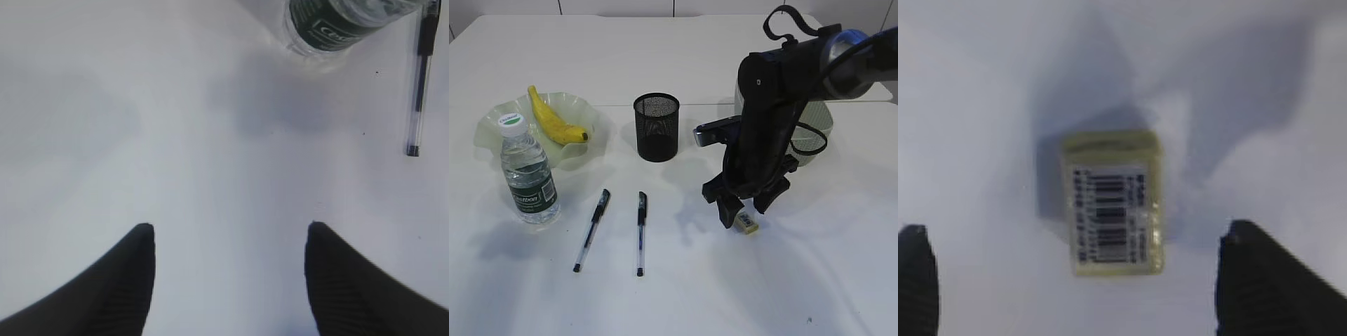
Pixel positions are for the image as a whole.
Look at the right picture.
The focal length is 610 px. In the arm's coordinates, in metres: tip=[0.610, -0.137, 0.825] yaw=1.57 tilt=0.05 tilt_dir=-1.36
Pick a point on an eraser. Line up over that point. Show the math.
Eraser: at (1112, 201)
Where the gripper would land: (1075, 195)
Offset right in the picture ≈ 0.008 m
Offset up in the picture ≈ -0.001 m
Picture right, in the arm's axes = (cos(yaw), sin(yaw)) = (cos(1.57), sin(1.57)) = (0.001, 1.000)
Picture up, in the arm's axes = (-sin(yaw), cos(yaw)) = (-1.000, 0.001)
Move = offset right × picture right + offset up × picture up = 0.008 × (0.001, 1.000) + (-0.001) × (-1.000, 0.001) = (0.001, 0.008) m
New position = tip + move = (0.610, -0.137) + (0.001, 0.008) = (0.611, -0.129) m
Distance to move = √(0.001² + 0.008²) = 0.008 m
Already lined up (within 0.02 m)? 0.008 < 0.02, so yes
